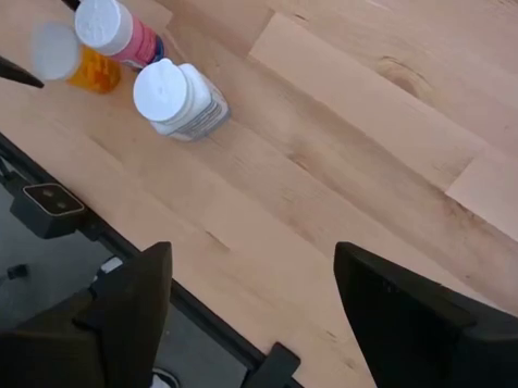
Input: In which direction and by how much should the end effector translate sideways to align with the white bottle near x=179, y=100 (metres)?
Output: 0.040m left
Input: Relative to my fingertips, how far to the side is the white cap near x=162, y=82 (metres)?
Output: 0.051m left
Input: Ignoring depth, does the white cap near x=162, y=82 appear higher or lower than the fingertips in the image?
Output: higher
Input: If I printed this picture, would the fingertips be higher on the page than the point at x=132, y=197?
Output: no
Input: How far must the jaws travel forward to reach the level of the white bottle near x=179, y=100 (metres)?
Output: approx. 0.140m
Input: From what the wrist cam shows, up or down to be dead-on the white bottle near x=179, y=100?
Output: up
